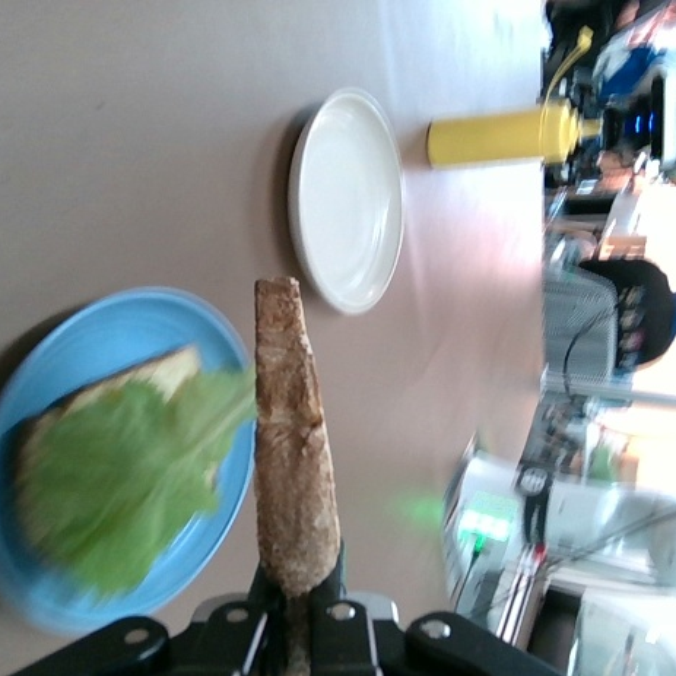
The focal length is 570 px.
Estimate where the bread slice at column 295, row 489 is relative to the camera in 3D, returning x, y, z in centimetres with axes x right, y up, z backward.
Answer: [-1.1, -3.2, -13.4]
